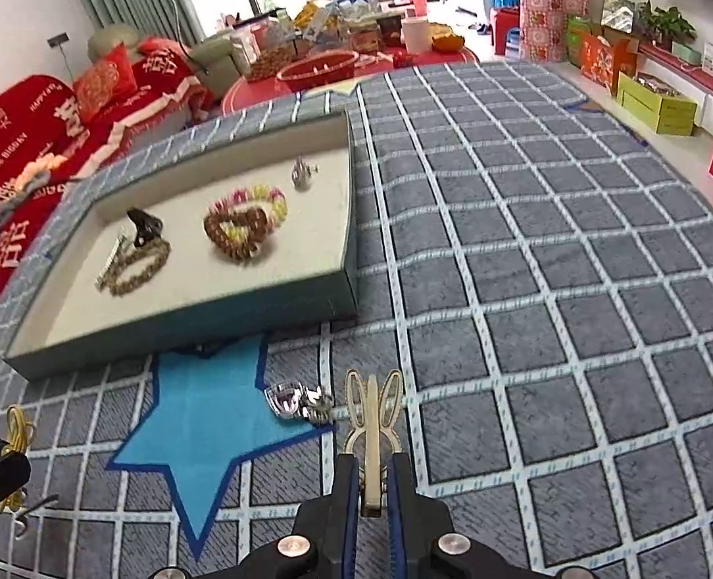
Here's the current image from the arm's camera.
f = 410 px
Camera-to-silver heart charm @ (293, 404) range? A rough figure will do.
7 in
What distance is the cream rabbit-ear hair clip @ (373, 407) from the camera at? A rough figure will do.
5 in
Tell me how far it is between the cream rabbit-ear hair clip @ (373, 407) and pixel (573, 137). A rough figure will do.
12 in
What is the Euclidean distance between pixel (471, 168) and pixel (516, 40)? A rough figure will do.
101 in
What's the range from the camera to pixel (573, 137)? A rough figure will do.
12 in
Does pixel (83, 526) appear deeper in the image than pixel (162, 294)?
No
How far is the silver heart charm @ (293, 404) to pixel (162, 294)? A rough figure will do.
6 in
